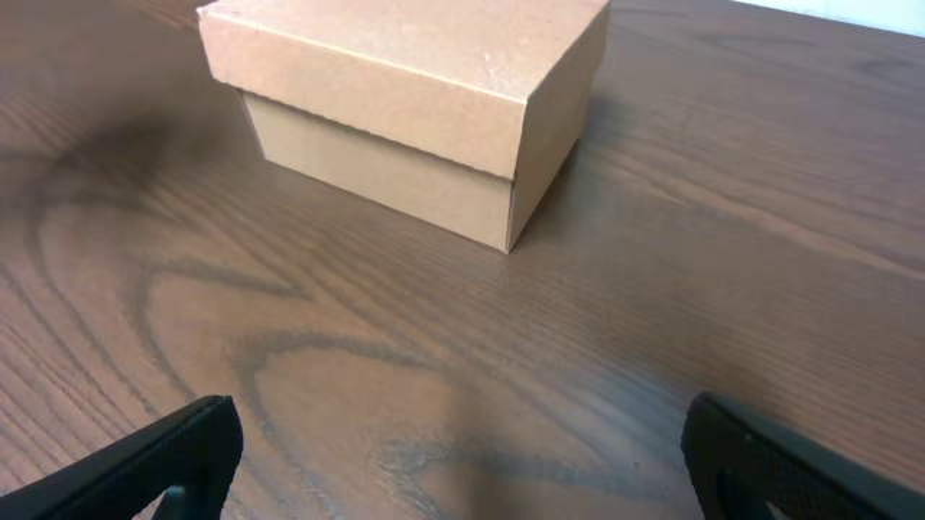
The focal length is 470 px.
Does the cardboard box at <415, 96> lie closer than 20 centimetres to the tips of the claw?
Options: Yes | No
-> Yes
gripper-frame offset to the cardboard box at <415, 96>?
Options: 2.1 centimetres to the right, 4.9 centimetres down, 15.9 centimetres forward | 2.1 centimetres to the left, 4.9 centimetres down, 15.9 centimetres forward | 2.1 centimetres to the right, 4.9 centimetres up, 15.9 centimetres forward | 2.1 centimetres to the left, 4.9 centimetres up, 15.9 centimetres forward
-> 2.1 centimetres to the left, 4.9 centimetres up, 15.9 centimetres forward
